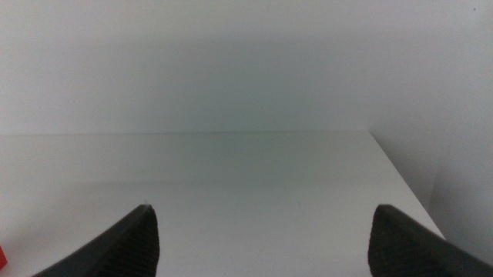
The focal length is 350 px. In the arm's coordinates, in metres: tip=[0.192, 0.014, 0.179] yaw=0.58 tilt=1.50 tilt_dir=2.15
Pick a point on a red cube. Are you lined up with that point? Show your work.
Red cube: at (2, 258)
Spot straight below the gripper: below the image
Offset right in the image ≈ -0.251 m
Offset up in the image ≈ 0.170 m
Image right, in the arm's axes = (cos(yaw), sin(yaw)) = (cos(0.58), sin(0.58)) = (0.836, 0.548)
Image up, in the arm's axes = (-sin(yaw), cos(yaw)) = (-0.548, 0.836)
Move = offset right · image right + offset up · image up = -0.251 · (0.836, 0.548) + 0.170 · (-0.548, 0.836) = (-0.303, 0.005) m
Goal = tip + move = (0.192, 0.014) + (-0.303, 0.005) = (-0.111, 0.019) m
Distance to move = √((-0.303)² + 0.005²) = 0.303 m
Lined up (within 0.02 m)? 0.303 ≥ 0.02, so no
